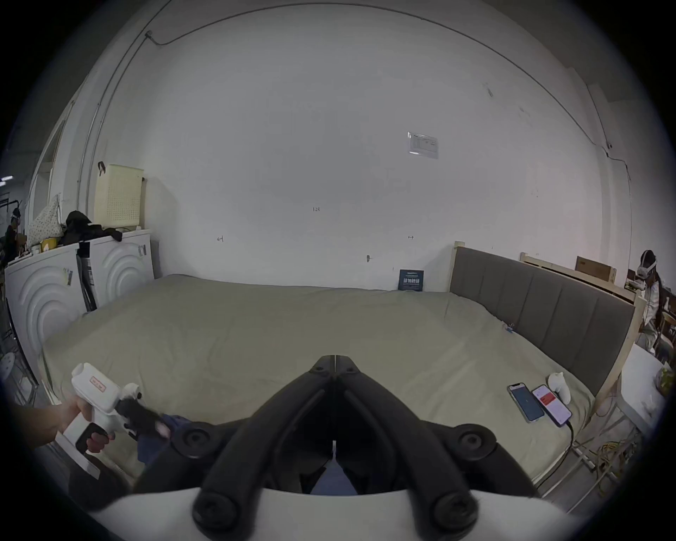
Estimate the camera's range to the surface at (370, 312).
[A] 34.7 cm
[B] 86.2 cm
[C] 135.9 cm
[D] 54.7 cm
[B] 86.2 cm
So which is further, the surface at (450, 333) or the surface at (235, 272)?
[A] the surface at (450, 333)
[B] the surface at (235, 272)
[B] the surface at (235, 272)
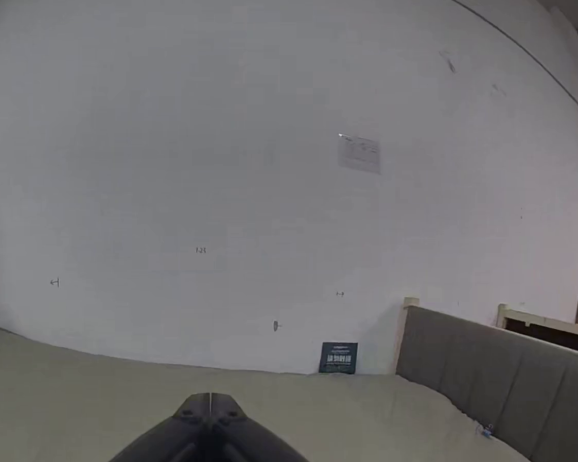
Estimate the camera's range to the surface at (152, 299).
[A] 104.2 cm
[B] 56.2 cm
[A] 104.2 cm
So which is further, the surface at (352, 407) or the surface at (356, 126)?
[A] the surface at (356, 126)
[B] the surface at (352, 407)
[A] the surface at (356, 126)
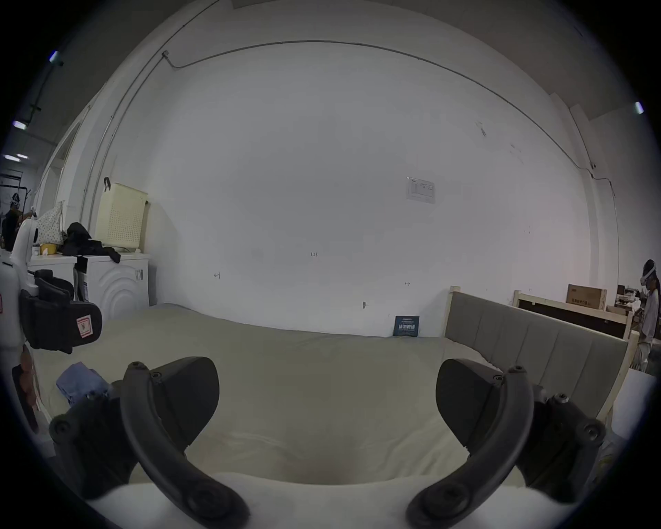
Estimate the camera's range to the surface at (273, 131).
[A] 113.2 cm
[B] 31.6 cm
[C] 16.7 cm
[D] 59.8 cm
[A] 113.2 cm
